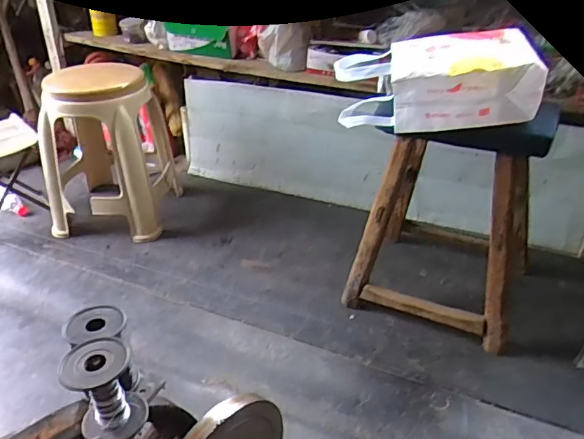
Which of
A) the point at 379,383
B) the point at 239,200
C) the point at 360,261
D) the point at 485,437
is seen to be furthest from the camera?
the point at 239,200

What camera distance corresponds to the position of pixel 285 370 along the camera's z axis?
1.02 m

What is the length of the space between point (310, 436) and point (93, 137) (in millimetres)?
1016

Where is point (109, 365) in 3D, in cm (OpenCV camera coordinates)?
(-10.3, 8.2, 28.5)

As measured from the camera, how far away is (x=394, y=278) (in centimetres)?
118.4

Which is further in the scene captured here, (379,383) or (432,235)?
(432,235)

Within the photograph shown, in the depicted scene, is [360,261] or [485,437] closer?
[485,437]

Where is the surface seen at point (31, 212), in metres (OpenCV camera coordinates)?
(-0.729, -0.021, 1.420)

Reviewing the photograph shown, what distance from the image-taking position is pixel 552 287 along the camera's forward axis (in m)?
1.05

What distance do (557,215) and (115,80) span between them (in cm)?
105.9

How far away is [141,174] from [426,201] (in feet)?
2.41

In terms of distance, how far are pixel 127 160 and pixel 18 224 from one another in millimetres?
398

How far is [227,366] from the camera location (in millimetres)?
1038

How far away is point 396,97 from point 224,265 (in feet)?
2.05

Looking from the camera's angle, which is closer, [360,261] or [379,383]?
[379,383]

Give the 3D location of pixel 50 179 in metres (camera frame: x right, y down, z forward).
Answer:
(-0.609, -0.102, 1.279)

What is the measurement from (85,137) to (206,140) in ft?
1.12

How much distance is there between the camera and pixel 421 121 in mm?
880

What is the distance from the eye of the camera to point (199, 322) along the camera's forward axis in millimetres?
1136

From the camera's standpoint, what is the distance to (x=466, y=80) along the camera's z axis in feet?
2.68

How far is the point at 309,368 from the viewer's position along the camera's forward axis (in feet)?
3.35

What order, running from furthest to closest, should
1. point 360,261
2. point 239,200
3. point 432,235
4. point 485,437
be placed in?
point 239,200
point 432,235
point 360,261
point 485,437

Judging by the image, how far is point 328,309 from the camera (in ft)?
3.81
